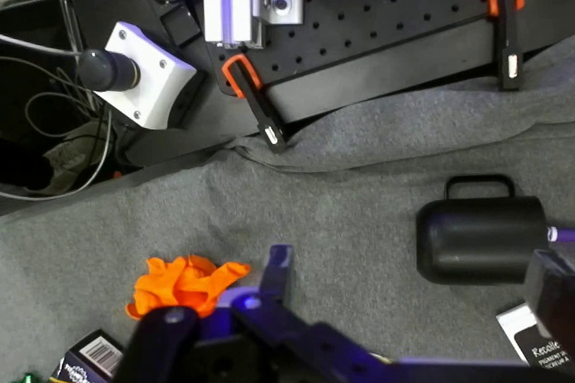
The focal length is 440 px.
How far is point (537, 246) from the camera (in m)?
0.369
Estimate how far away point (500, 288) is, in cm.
46.7
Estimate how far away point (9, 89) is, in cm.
142.2
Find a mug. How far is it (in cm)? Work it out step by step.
Pixel: (479, 238)
Edge pixels: (416, 229), (547, 229)
Size in the image = 547 − 416 = 131 px
Physical size ≈ 10.9 cm
Distance = focal length × physical size ÷ size in the image = 440 × 10.9 ÷ 131 = 36.6 cm
